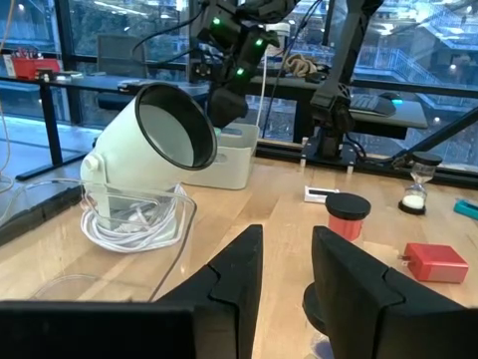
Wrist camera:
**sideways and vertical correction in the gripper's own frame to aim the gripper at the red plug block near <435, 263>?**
7.8 inches right, then 6.3 inches down.

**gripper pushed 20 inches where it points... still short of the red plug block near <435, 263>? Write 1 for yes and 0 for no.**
0

